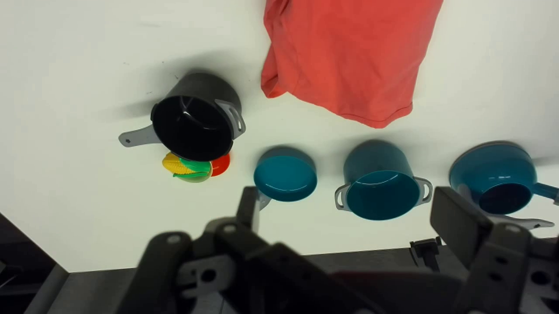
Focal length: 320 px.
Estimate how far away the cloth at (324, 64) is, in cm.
43.1
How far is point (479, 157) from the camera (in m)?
0.53
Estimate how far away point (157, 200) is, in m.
0.68
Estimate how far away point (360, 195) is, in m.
0.57
